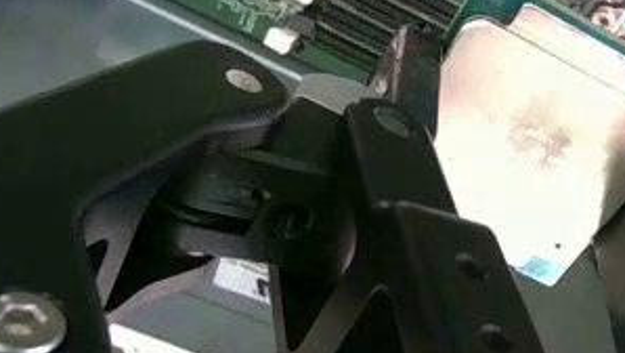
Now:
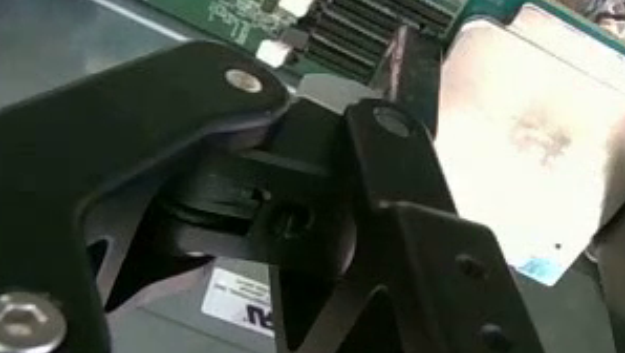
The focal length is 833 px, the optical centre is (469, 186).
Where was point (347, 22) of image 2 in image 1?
[351, 10]
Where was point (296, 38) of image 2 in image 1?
[303, 25]
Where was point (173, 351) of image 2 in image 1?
[187, 320]
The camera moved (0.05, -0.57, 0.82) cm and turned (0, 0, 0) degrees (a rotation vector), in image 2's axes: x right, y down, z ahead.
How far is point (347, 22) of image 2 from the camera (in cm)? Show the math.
In image 1: (351, 10)
Lens distortion: small
Corrected for the turn = (351, 10) rotated by (0, 0, 0) degrees = (351, 10)
Shift in y = 10 - 22 = -12 px
Pixels from centre = 10 - 186 = -176 px
Depth = (focal length × move down - pixels from centre × move ahead) / shift = (833 × (-0.57) - (-176) × 0.82) / (-12) = (-474.81 - (-144.32)) / (-12) = -330.49 / (-12) = 27.5 cm
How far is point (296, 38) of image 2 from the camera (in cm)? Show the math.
In image 1: (303, 25)
Lens distortion: small
Corrected for the turn = (303, 25) rotated by (0, 0, 0) degrees = (303, 25)
Shift in y = 25 - 38 = -13 px
Pixels from centre = 25 - 186 = -161 px
Depth = (focal length × move down - pixels from centre × move ahead) / shift = (833 × (-0.57) - (-161) × 0.82) / (-13) = (-474.81 - (-132.02)) / (-13) = -342.79 / (-13) = 26.4 cm
